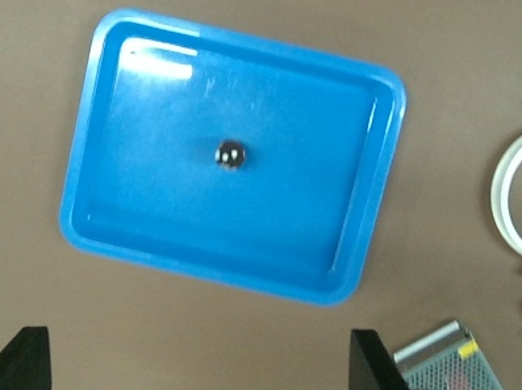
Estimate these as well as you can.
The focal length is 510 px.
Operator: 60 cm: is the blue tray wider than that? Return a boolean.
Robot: False
